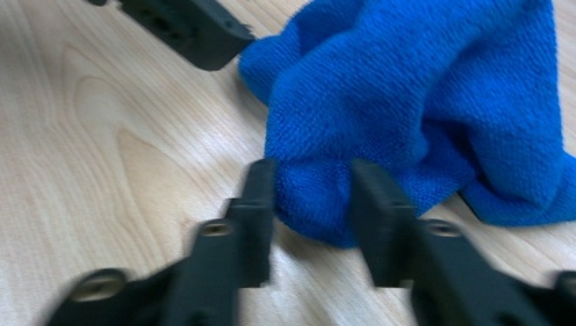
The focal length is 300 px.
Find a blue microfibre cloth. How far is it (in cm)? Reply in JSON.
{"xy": [405, 84], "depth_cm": 9.5}
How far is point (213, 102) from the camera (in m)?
0.155
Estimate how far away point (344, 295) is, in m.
0.112
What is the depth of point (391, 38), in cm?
9.8
